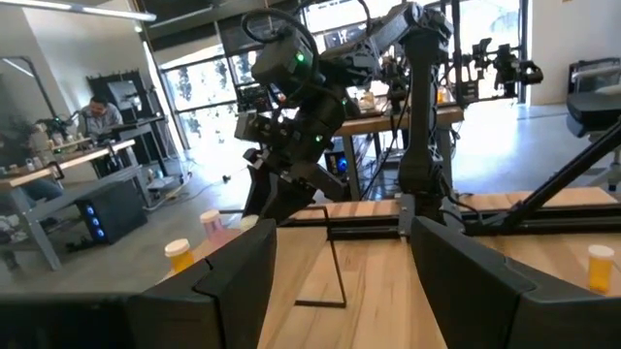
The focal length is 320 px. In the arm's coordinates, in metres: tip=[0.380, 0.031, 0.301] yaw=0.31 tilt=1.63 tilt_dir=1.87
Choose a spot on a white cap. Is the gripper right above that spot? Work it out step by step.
White cap: pixel (178, 247)
Spot straight below the gripper: below the image
Offset right in the image ≈ -0.189 m
Offset up in the image ≈ 0.223 m
Image right, in the arm's axes = (cos(yaw), sin(yaw)) = (cos(0.31), sin(0.31)) = (0.952, 0.305)
Image up, in the arm's axes = (-sin(yaw), cos(yaw)) = (-0.305, 0.952)
Move = offset right × image right + offset up × image up = -0.189 × (0.952, 0.305) + 0.223 × (-0.305, 0.952) = (-0.248, 0.155) m
Goal = tip + move = (0.380, 0.031) + (-0.248, 0.155) = (0.132, 0.186) m
Distance to move = √((-0.248)² + 0.155²) = 0.292 m
Lined up (within 0.02 m)? 0.292 ≥ 0.02, so no
